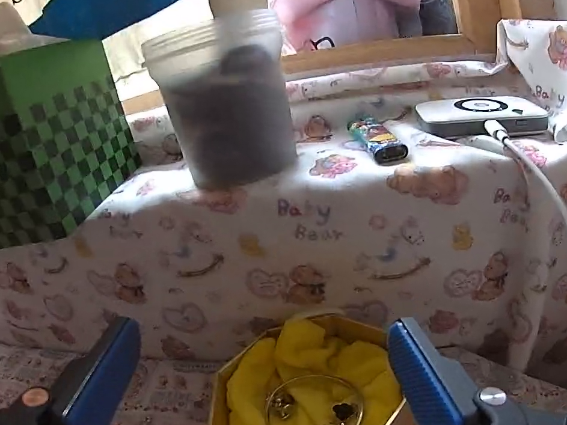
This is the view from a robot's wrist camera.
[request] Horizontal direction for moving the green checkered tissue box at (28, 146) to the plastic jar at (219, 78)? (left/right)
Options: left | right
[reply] right
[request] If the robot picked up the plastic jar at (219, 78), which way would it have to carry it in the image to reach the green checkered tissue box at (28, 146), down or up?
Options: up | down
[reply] down
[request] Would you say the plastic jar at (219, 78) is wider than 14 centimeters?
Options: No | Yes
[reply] No
